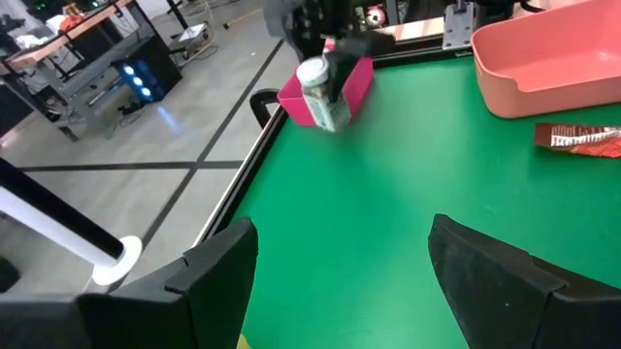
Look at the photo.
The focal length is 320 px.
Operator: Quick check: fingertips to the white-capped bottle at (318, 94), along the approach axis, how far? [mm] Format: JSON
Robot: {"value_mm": 337}
